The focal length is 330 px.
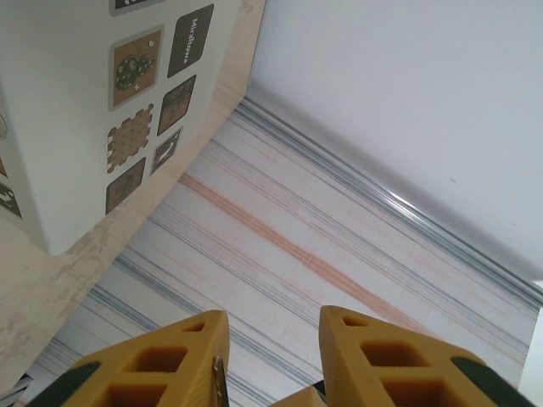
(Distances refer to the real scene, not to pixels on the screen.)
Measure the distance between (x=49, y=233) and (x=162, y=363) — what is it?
0.16 meters

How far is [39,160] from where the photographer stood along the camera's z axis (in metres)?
0.15

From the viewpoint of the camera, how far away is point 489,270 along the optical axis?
2.871 feet

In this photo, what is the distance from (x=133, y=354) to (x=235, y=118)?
2.630 ft

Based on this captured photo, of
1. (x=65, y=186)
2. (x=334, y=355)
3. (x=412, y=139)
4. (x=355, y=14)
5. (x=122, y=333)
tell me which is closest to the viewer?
(x=334, y=355)

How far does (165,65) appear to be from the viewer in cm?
19.2

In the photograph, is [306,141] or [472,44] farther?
[306,141]

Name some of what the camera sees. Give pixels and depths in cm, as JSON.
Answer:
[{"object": "white box", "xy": [59, 127], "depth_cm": 14.4}, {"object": "thin silvery key", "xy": [219, 378], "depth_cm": 8.0}]

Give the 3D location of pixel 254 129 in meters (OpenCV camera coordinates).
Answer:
(-0.035, -0.182, 0.834)

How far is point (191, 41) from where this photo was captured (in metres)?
0.20

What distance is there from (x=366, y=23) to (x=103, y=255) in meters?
0.60

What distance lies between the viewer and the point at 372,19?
1.831ft

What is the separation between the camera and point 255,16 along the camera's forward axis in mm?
533

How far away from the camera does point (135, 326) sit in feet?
2.15

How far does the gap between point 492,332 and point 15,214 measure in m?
1.01

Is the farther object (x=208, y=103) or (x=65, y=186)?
(x=208, y=103)

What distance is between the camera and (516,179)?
67.5 centimetres

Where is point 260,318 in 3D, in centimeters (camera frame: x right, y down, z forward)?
(-1.5, 25.2, 71.2)
